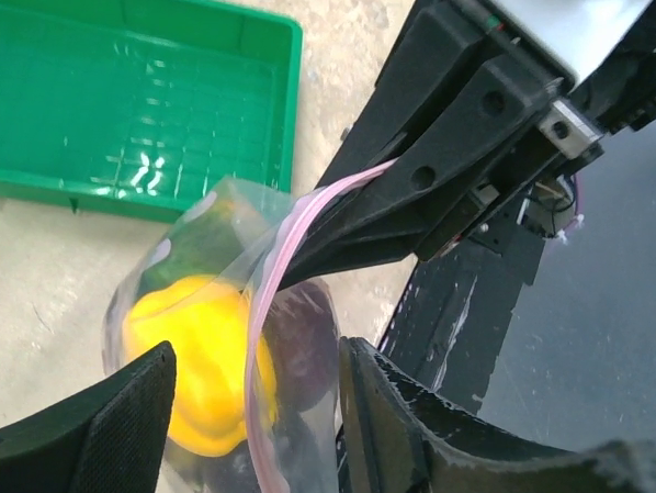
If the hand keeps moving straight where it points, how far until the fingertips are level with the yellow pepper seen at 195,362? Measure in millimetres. 26
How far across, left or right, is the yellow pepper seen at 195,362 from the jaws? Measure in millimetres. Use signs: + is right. -33
